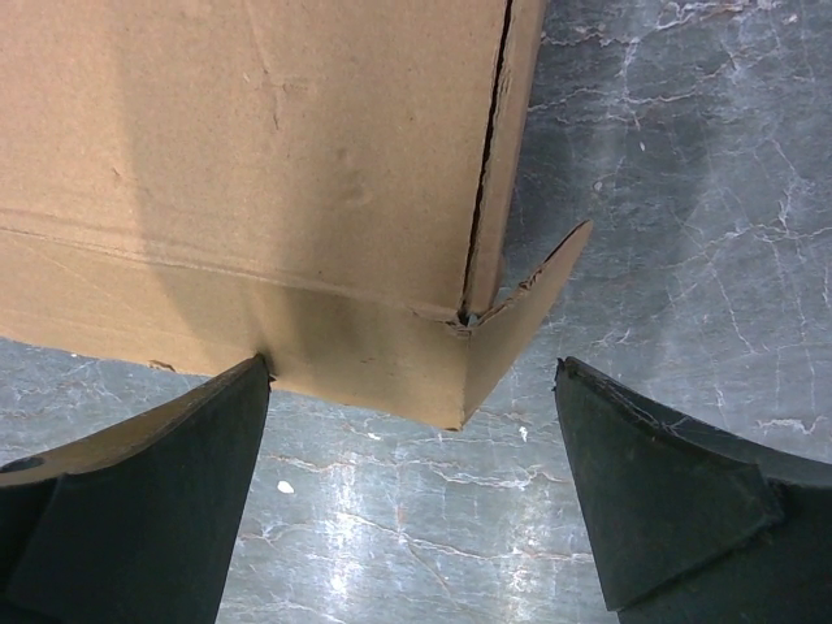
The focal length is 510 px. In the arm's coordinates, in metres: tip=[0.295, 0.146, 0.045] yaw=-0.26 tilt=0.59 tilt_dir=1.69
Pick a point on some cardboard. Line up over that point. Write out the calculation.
Cardboard: at (238, 178)
Spot straight below the gripper: (409, 370)
Gap right in the image ≈ -0.029 m
Gap up in the image ≈ 0.057 m
Image right, in the arm's axes = (cos(yaw), sin(yaw)) = (cos(-0.26), sin(-0.26)) = (0.966, -0.257)
Image up, in the arm's axes = (-sin(yaw), cos(yaw)) = (0.257, 0.966)
Move = gap right * image right + gap up * image up = -0.029 * (0.966, -0.257) + 0.057 * (0.257, 0.966) = (-0.013, 0.063) m
New position = tip + move = (0.295, 0.146) + (-0.013, 0.063) = (0.282, 0.209) m
Distance to move = sqrt((-0.013)^2 + 0.063^2) = 0.064 m
Already lined up (within 0.02 m)? 0.064 >= 0.02, so no
